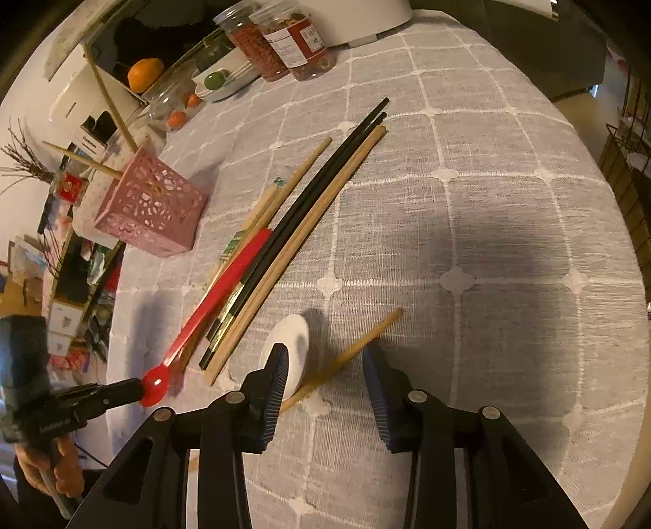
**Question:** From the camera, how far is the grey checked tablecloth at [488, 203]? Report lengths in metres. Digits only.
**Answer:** 0.116

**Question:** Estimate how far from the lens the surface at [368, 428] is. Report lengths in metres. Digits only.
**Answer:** 0.112

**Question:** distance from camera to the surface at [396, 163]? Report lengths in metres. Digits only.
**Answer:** 0.149

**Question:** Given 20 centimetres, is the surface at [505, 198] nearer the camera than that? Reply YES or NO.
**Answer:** YES

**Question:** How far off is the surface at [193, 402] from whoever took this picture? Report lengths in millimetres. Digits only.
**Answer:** 167

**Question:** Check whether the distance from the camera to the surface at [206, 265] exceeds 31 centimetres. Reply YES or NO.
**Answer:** NO

